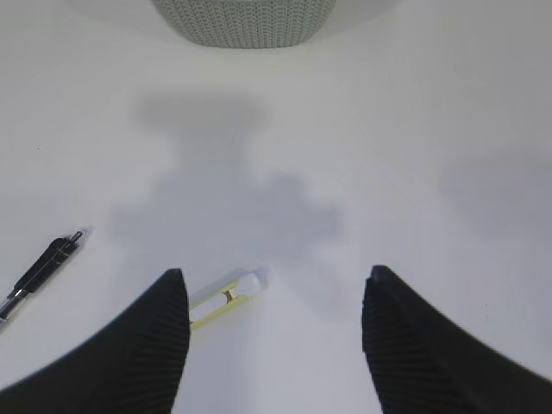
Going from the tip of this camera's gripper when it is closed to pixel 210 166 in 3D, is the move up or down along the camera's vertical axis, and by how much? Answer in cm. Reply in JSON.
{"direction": "up", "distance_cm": 4.4}

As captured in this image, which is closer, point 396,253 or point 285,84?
point 396,253

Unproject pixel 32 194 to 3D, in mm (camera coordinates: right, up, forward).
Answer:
(-183, -3, 320)

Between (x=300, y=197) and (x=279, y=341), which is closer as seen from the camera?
(x=279, y=341)

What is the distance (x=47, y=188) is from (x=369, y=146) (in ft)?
0.806

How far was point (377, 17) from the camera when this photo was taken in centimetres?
35.1

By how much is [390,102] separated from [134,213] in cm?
21.3

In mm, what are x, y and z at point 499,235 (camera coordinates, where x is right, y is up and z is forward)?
(159, -32, 304)

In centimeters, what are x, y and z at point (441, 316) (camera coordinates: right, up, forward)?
(3.5, -2.7, 9.1)

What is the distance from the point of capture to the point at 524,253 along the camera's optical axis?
0.301 metres

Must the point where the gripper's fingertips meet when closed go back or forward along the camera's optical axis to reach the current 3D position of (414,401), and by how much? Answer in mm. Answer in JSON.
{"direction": "back", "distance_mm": 37}

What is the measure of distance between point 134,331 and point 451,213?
0.273 m

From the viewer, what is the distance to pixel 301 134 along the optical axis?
32.7 centimetres

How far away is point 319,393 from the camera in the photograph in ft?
0.921

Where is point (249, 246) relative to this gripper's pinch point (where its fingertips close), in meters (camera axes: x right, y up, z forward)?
(-0.019, -0.015, 0.185)

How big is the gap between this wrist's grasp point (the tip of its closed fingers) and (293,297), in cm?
18.3

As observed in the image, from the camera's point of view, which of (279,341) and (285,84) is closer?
(279,341)

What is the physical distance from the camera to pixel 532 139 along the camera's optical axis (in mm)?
321

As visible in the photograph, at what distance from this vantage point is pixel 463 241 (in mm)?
304

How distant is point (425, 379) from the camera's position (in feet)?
0.255

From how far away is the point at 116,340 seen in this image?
0.081 meters

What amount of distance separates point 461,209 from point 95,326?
0.892 feet

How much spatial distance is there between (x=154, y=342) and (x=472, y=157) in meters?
0.292

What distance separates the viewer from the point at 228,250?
30.6 cm

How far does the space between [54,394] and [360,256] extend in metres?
0.257
